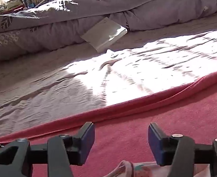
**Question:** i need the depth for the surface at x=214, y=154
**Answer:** 83 millimeters.

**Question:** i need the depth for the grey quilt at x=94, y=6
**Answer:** 794 millimeters.

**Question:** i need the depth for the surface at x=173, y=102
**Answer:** 359 millimeters.

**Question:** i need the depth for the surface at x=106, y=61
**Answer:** 581 millimeters.

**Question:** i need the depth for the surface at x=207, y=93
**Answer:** 359 millimeters.

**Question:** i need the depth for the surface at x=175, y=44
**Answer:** 602 millimeters.

